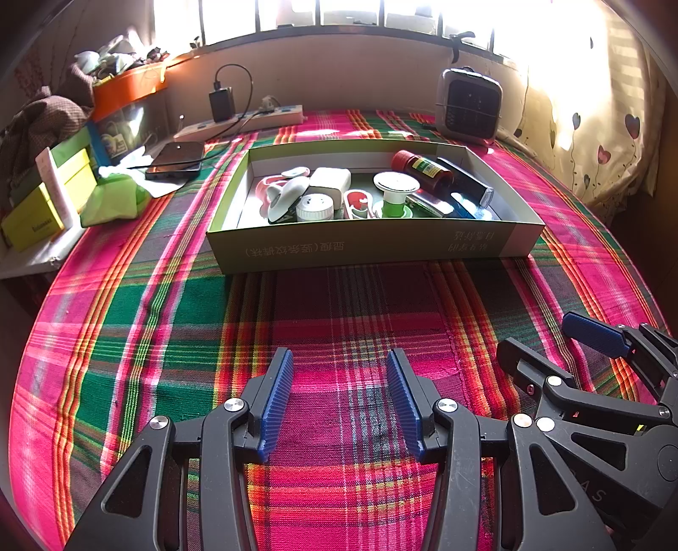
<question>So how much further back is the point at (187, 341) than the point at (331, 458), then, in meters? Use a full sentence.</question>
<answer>Relative to the point at (331, 458), the point at (187, 341) is further back by 0.035 meters.</answer>
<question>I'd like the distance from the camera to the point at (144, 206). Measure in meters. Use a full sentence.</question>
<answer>The point at (144, 206) appears at a camera distance of 0.226 meters.</answer>
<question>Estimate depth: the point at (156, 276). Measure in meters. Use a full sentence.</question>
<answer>The distance between the lens and the point at (156, 276) is 0.165 meters.</answer>
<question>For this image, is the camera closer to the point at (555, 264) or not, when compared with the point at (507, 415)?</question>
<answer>No.</answer>
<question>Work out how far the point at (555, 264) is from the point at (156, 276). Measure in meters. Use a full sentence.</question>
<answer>The direct distance between the point at (555, 264) and the point at (156, 276) works out to 0.333 meters.</answer>
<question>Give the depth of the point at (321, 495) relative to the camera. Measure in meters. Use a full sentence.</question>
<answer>The z-distance from the camera to the point at (321, 495) is 0.085 meters.</answer>
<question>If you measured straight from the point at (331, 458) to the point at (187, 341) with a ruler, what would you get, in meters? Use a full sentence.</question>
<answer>The point at (331, 458) and the point at (187, 341) sit about 0.101 meters from each other.</answer>
